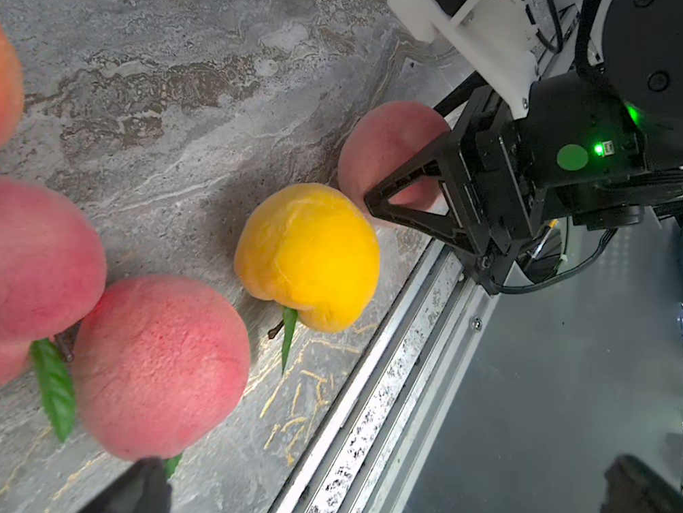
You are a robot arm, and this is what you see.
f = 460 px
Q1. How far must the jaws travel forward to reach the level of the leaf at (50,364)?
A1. 2.9 in

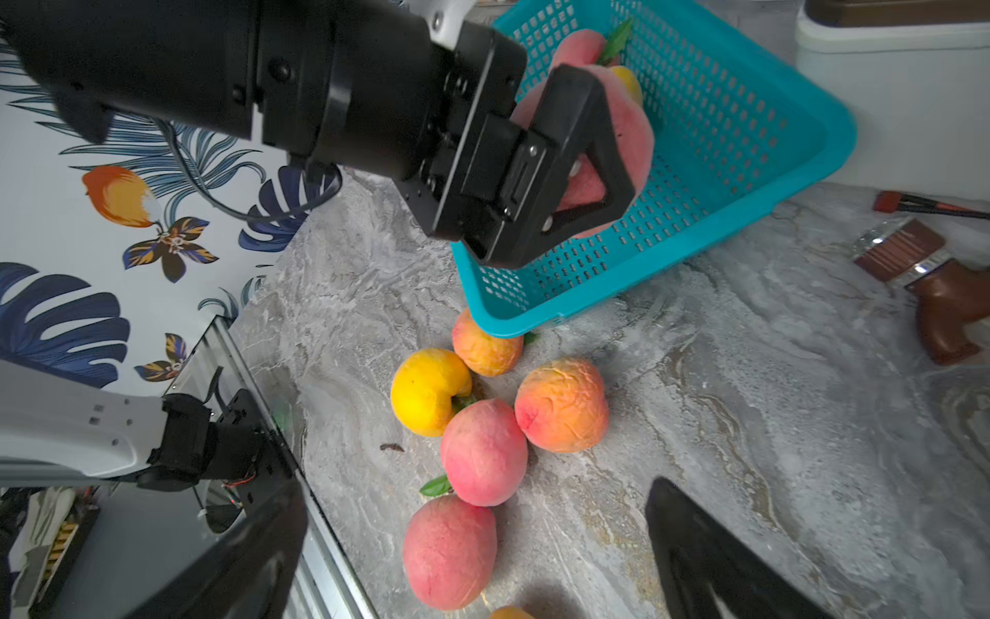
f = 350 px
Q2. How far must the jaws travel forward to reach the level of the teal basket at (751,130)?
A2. 8.9 in

